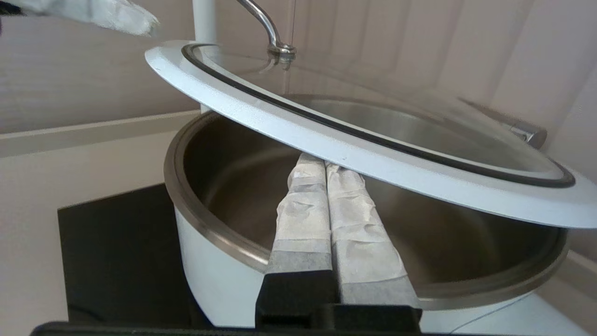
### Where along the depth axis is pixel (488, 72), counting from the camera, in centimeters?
Somewhere near 36.9 centimeters.

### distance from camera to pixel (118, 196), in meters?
Approximately 0.363 meters.

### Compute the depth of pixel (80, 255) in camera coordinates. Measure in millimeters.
282 millimeters or so.

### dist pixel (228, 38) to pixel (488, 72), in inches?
Roughly 17.9 inches in a straight line.

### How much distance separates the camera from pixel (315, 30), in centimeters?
Roughly 61.7 centimeters from the viewpoint.

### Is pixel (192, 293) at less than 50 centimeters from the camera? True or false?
True.

